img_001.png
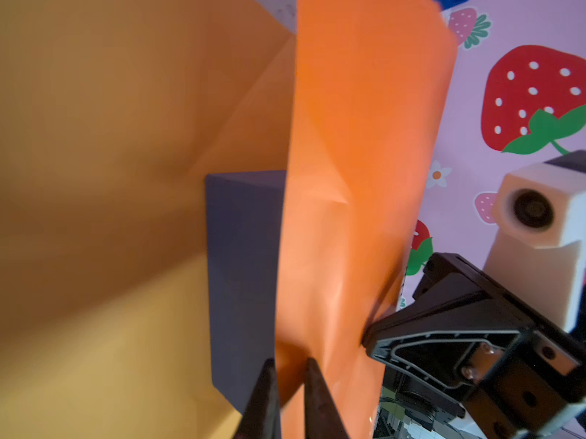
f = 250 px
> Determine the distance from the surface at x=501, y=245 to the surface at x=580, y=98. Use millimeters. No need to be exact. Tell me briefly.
Straight line: 530 mm.
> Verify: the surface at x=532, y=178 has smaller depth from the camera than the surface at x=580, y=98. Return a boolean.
true
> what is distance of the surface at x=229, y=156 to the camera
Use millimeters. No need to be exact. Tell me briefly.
Around 131 mm.
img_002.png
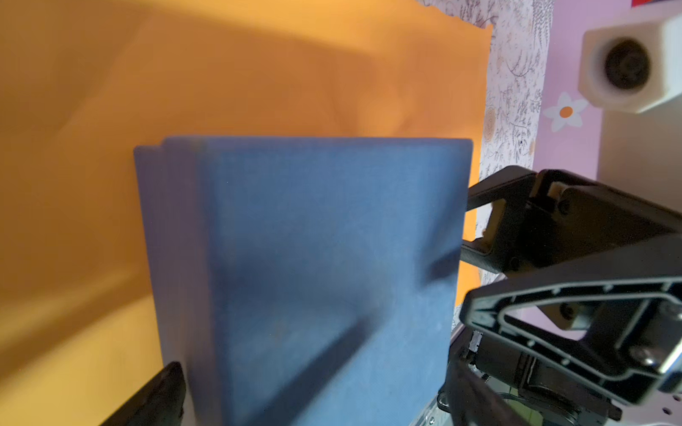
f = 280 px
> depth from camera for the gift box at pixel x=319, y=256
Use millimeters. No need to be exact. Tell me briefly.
Roughly 82 mm.
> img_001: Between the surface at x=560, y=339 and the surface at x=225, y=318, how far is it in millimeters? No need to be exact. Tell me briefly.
Roughly 183 mm in a straight line.
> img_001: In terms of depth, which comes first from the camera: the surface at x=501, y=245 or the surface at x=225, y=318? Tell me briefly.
Closer: the surface at x=225, y=318
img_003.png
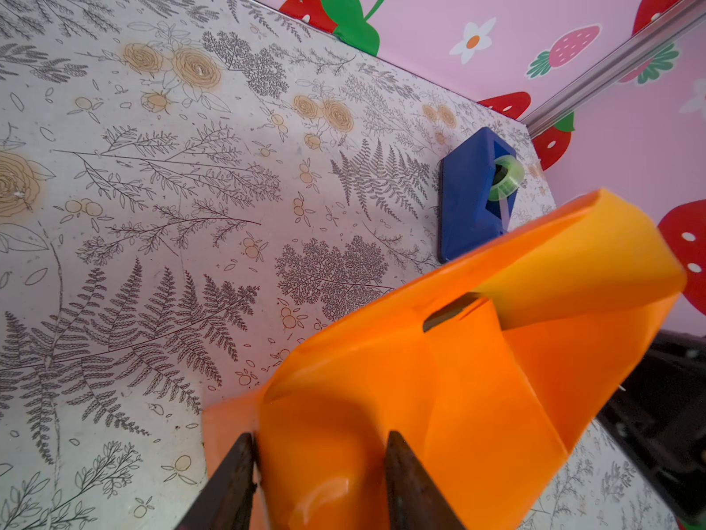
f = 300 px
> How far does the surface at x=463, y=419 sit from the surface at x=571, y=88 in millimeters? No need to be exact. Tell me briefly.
Estimated: 722 mm.
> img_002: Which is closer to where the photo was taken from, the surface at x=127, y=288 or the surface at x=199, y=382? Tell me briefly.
The surface at x=199, y=382 is closer to the camera.
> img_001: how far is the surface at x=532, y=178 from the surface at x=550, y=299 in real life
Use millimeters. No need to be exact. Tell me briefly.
It comes to 69 mm.
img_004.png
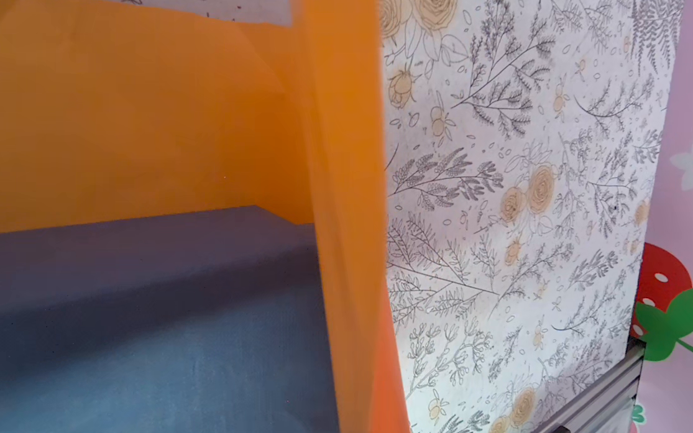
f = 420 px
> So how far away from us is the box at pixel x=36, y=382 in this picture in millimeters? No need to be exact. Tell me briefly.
99 mm or so.
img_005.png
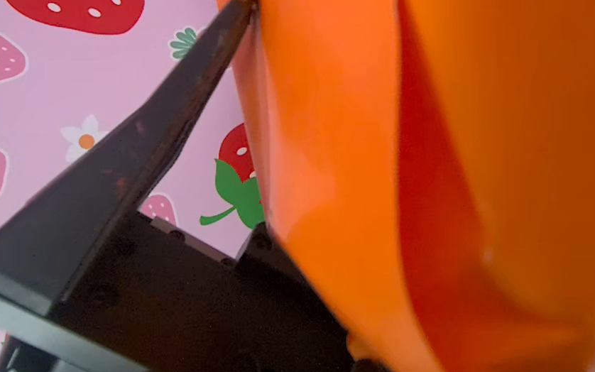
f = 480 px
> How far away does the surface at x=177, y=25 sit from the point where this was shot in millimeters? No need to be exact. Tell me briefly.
I'd say 729 mm.
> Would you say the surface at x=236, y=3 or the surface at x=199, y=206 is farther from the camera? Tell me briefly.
The more distant is the surface at x=199, y=206.
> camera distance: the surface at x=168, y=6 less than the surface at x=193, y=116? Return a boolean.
false
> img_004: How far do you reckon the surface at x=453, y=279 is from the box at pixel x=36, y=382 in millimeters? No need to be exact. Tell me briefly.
It's about 253 mm.
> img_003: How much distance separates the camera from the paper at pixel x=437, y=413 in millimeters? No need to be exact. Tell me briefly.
I'd say 117 mm.
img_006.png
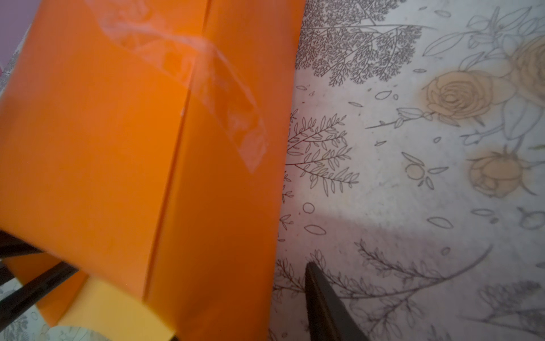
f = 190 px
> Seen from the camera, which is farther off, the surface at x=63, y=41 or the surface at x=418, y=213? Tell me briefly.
The surface at x=418, y=213.
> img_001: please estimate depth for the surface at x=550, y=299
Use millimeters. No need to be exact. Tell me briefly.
The camera is 139 mm from the surface at x=550, y=299.
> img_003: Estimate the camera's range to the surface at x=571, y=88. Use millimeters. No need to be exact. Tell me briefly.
Looks like 625 mm.
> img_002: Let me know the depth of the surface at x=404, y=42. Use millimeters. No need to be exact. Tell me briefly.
About 215 mm from the camera.
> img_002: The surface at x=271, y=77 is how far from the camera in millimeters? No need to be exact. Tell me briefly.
140 mm.
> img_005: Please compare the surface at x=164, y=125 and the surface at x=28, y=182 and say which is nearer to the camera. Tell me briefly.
The nearer one is the surface at x=164, y=125.
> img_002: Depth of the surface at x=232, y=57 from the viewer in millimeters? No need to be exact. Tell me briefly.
Approximately 124 mm.
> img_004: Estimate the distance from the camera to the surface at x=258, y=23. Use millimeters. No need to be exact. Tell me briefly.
Roughly 188 mm from the viewpoint.
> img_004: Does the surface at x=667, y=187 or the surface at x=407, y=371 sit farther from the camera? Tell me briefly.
Probably the surface at x=667, y=187.
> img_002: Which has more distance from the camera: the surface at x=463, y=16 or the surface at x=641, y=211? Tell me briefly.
The surface at x=463, y=16.
